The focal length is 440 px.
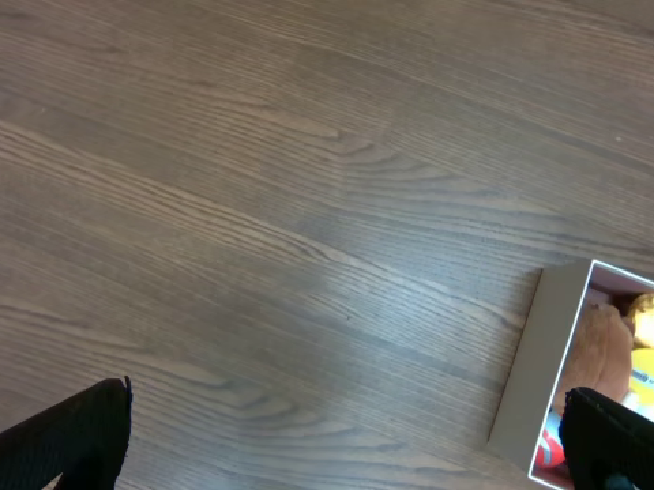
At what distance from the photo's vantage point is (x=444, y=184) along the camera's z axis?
47.1 cm

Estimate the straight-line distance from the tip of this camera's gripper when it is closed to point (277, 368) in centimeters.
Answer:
36.3

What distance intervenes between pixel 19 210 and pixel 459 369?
477 mm

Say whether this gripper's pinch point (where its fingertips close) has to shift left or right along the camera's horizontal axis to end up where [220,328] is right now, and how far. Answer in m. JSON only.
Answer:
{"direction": "left", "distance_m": 0.110}

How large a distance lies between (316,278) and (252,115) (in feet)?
0.619

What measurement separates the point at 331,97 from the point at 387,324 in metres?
0.251

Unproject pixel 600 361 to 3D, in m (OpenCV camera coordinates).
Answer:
(0.237, 0.101, 0.368)

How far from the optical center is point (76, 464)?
3.17 inches

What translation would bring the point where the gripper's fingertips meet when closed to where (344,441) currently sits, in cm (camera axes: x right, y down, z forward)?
(1.3, 16.0, 33.9)

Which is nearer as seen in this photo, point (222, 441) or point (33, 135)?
point (222, 441)

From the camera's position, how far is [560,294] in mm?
401

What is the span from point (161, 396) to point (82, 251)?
167 millimetres

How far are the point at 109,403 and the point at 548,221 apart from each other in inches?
18.69

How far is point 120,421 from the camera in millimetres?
94

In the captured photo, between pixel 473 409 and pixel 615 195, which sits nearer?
pixel 473 409

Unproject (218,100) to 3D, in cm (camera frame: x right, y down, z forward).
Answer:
(-11.6, -15.6, 48.2)

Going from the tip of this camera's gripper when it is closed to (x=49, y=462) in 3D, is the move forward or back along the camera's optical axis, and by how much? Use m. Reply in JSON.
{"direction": "back", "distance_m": 0.022}

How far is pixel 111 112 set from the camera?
479 mm

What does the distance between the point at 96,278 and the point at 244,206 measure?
0.164 meters

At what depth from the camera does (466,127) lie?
48.0cm

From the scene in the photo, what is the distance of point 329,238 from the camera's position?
462mm

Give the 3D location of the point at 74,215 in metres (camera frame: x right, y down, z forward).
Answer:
(-0.257, -0.030, 0.463)

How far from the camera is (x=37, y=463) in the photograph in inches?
2.75

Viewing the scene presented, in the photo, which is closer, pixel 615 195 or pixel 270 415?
pixel 270 415

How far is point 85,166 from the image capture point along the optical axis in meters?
0.470
